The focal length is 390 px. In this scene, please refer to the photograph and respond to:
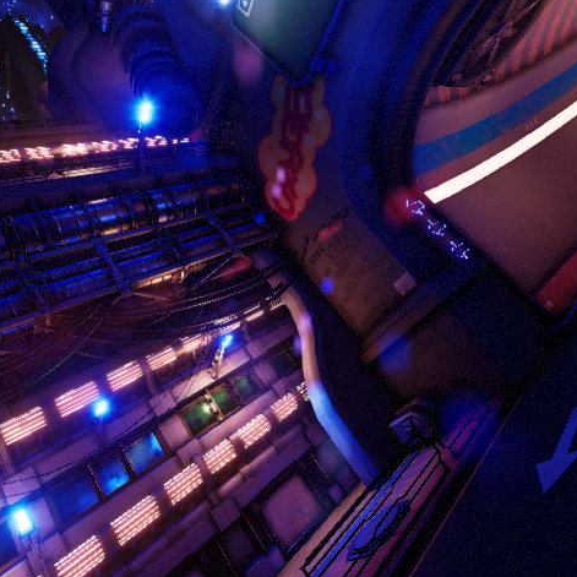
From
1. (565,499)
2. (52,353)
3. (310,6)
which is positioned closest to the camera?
(565,499)

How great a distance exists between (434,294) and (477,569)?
8.53 m

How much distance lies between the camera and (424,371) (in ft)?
52.6

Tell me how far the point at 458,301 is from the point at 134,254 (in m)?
13.0

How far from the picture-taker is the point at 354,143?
16.1m

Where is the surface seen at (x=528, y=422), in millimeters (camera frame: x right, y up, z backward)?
(6318, -3444, -10729)

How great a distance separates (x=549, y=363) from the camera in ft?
44.6

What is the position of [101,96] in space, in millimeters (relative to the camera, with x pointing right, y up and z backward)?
(-15433, 15907, -30800)

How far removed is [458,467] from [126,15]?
23.9 m

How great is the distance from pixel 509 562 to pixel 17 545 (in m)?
14.0

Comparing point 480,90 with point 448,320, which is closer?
point 448,320

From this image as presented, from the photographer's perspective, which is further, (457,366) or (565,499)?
(457,366)

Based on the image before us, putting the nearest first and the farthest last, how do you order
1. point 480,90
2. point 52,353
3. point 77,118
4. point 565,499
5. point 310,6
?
point 565,499
point 310,6
point 52,353
point 480,90
point 77,118

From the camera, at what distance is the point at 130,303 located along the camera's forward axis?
18502 millimetres

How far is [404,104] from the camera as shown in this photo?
16813mm

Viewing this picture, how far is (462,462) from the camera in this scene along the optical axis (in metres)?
11.1

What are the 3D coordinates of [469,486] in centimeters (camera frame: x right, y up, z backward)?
(439, -473, -1005)

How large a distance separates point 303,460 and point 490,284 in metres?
11.0

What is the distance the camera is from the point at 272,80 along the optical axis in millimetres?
16721

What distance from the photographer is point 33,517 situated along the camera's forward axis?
13.6 metres

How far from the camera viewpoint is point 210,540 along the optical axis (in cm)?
1491

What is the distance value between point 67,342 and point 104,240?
3.87 meters

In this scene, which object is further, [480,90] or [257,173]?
[480,90]
